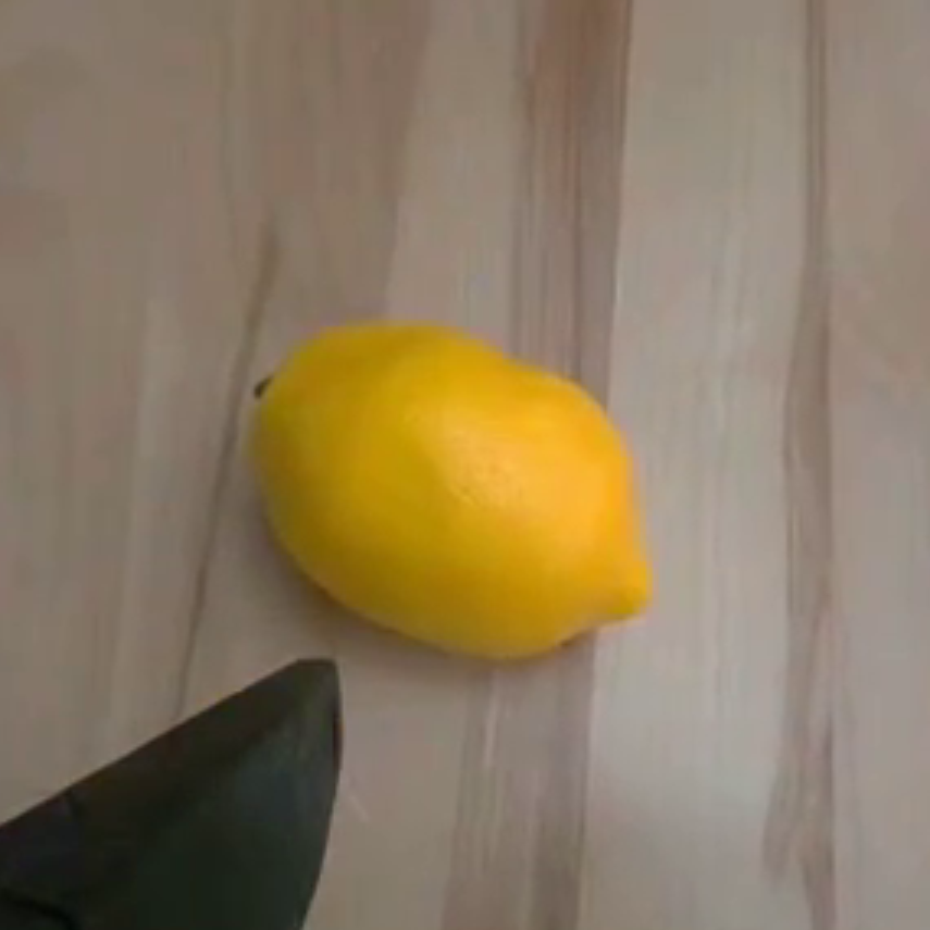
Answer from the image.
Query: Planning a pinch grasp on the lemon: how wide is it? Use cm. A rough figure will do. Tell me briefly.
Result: roughly 5 centimeters
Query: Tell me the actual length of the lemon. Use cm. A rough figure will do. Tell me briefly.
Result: Around 7 centimeters, longest side.
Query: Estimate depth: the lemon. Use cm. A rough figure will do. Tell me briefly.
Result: 16 centimeters.
